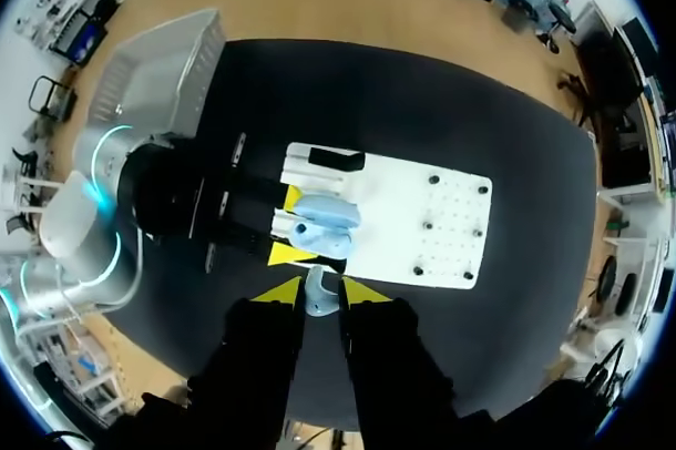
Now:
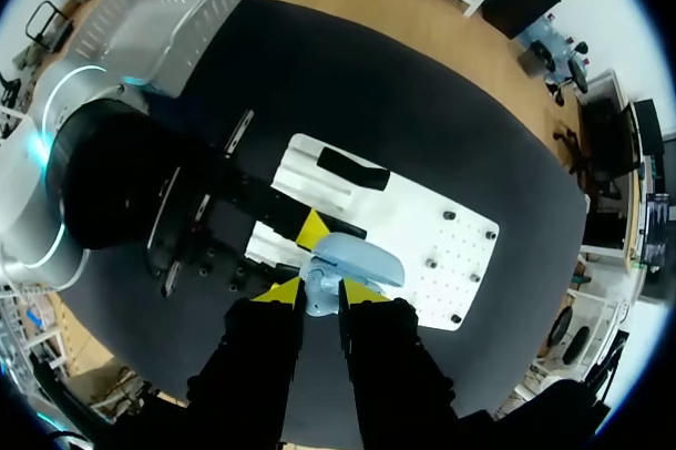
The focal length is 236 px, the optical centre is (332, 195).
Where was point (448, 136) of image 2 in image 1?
[419, 112]
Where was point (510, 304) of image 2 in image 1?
[526, 254]
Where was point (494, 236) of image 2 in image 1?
[488, 190]
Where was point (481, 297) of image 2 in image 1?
[490, 251]
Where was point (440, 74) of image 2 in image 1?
[401, 61]
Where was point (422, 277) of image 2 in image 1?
[423, 240]
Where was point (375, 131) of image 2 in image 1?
[352, 125]
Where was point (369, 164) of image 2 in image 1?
[350, 152]
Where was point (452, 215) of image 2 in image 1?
[437, 179]
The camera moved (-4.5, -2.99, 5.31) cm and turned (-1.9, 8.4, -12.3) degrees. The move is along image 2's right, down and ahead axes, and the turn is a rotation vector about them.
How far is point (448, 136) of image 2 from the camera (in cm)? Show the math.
Same point in image 1: (419, 112)
Lens distortion: too large to triangulate
Depth ≈ 26.7 cm
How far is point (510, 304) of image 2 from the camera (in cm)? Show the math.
Same point in image 1: (526, 254)
Lens distortion: too large to triangulate
Depth ≈ 27.5 cm
